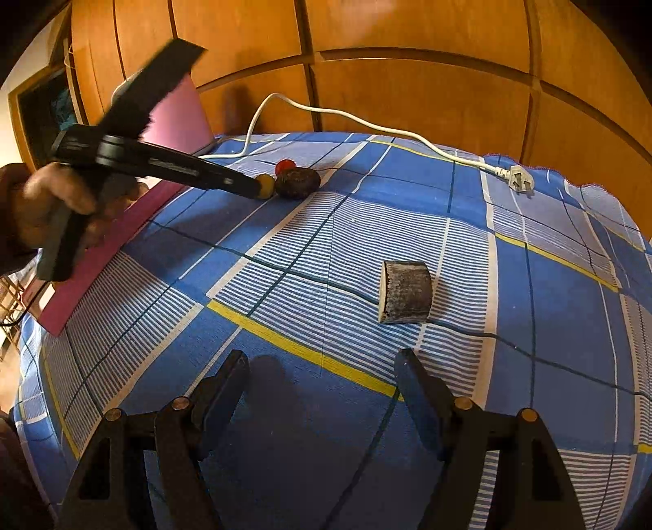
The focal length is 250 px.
<question>How do point 261,393 and point 256,165 compare, which is closer to the camera?</question>
<answer>point 261,393</answer>
<question>How do point 157,256 and point 414,483 compare, which is closer to the camera?</question>
<answer>point 414,483</answer>
<question>How do point 481,308 and point 355,156 compare, which is closer to the camera?</question>
<answer>point 481,308</answer>
<question>How far from the camera would you say point 277,251 is? (Unit: centimetres)</question>
<answer>18.4</answer>
